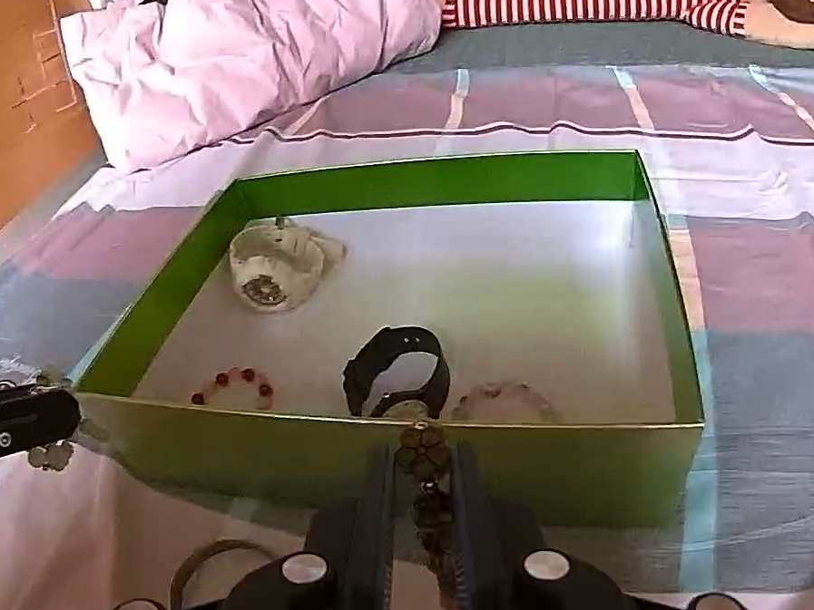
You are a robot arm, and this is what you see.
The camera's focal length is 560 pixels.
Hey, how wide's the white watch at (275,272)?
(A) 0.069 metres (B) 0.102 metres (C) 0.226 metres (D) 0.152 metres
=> (A)
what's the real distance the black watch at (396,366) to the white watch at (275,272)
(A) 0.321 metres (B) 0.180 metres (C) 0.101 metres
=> (C)
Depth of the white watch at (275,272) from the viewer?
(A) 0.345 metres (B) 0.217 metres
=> (A)
